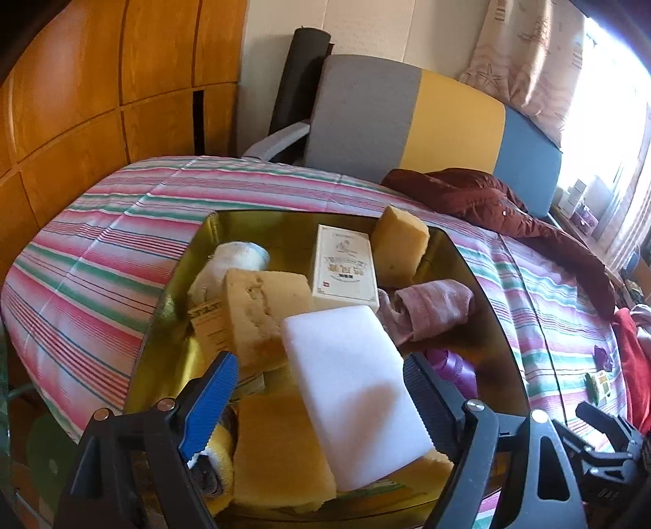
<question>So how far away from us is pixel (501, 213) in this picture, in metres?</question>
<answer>about 0.373 m</answer>
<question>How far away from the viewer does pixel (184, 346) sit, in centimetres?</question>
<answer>about 18.6 cm</answer>
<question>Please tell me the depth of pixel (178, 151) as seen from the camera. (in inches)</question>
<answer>about 31.1 in</answer>
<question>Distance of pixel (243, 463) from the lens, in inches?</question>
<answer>about 4.0 in</answer>
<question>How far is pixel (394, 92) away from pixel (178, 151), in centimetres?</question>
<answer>about 87.0 cm</answer>
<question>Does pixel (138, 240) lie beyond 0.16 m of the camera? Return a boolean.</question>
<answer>true</answer>
